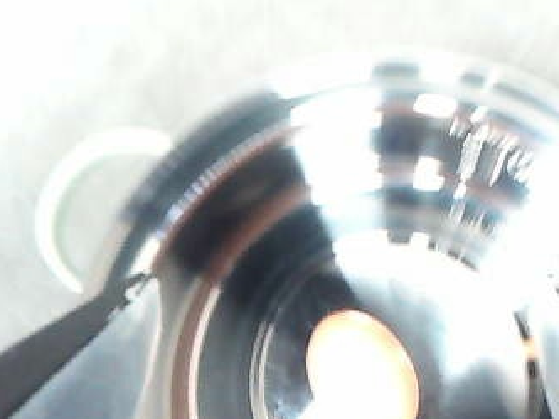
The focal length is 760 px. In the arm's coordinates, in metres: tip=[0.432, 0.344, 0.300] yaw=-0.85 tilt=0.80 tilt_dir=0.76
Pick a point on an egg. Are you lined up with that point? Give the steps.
Egg: pixel (362, 376)
Where the gripper would land, going straight down: (371, 414)
Error right in the picture ≈ -0.004 m
Error up in the picture ≈ 0.017 m
Picture right, in the arm's axes = (cos(yaw), sin(yaw)) = (cos(-0.85), sin(-0.85)) = (0.660, -0.751)
Picture up, in the arm's axes = (-sin(yaw), cos(yaw)) = (0.751, 0.660)
Move = error right * picture right + error up * picture up = -0.004 * (0.660, -0.751) + 0.017 * (0.751, 0.660) = (0.010, 0.014) m
New position = tip + move = (0.432, 0.344) + (0.010, 0.014) = (0.442, 0.358) m
Distance to move = sqrt(0.010^2 + 0.014^2) = 0.017 m
Lined up (within 0.02 m)? 0.017 < 0.02, so yes
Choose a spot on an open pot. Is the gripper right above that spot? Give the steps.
Open pot: pixel (430, 300)
Where the gripper would land, going straight down: (371, 414)
Error right in the picture ≈ 0.029 m
Error up in the picture ≈ 0.052 m
Picture right, in the arm's axes = (cos(yaw), sin(yaw)) = (cos(-0.85), sin(-0.85)) = (0.660, -0.751)
Picture up, in the arm's axes = (-sin(yaw), cos(yaw)) = (0.751, 0.660)
Move = error right * picture right + error up * picture up = 0.029 * (0.660, -0.751) + 0.052 * (0.751, 0.660) = (0.058, 0.013) m
New position = tip + move = (0.432, 0.344) + (0.058, 0.013) = (0.490, 0.357) m
Distance to move = sqrt(0.058^2 + 0.013^2) = 0.059 m
Lined up (within 0.02 m)? 0.059 >= 0.02, so no
